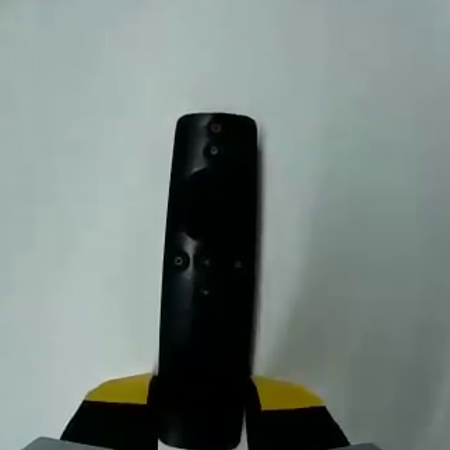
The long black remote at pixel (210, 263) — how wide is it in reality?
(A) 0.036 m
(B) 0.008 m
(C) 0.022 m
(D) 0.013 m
A
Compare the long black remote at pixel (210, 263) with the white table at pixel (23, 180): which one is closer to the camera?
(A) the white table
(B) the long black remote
B
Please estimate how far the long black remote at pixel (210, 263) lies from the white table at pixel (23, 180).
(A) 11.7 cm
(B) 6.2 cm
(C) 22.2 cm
A
